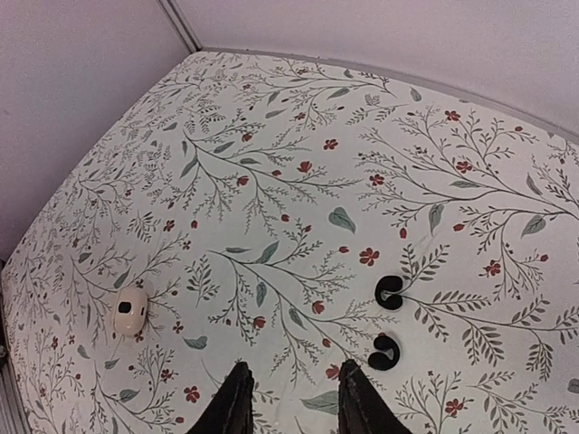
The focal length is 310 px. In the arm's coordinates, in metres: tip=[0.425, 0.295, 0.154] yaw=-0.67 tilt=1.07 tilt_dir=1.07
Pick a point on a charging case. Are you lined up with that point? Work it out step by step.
Charging case: at (129, 314)
Spot straight below the gripper: (353, 385)
Gap right in the image ~ -0.213 m
Gap up in the image ~ 0.066 m
Image right, in the arm's axes = (cos(yaw), sin(yaw)) = (cos(-0.67), sin(-0.67)) = (0.784, -0.621)
Image up, in the arm's axes = (-sin(yaw), cos(yaw)) = (0.621, 0.784)
Move = gap right * image right + gap up * image up = -0.213 * (0.784, -0.621) + 0.066 * (0.621, 0.784) = (-0.126, 0.184) m
New position = tip + move = (0.425, 0.295) + (-0.126, 0.184) = (0.299, 0.479) m
Length of the move = sqrt((-0.126)**2 + 0.184**2) = 0.223 m
Lined up (within 0.02 m)? 0.223 >= 0.02, so no
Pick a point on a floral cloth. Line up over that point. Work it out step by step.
Floral cloth: at (262, 185)
Spot straight below the gripper: (353, 385)
Gap right in the image ~ -0.076 m
Gap up in the image ~ 0.208 m
Image right, in the arm's axes = (cos(yaw), sin(yaw)) = (cos(-0.67), sin(-0.67)) = (0.784, -0.621)
Image up, in the arm's axes = (-sin(yaw), cos(yaw)) = (0.621, 0.784)
Move = gap right * image right + gap up * image up = -0.076 * (0.784, -0.621) + 0.208 * (0.621, 0.784) = (0.070, 0.210) m
New position = tip + move = (0.425, 0.295) + (0.070, 0.210) = (0.495, 0.505) m
Length of the move = sqrt(0.070**2 + 0.210**2) = 0.221 m
Lined up already (within 0.02 m)? 0.221 >= 0.02, so no
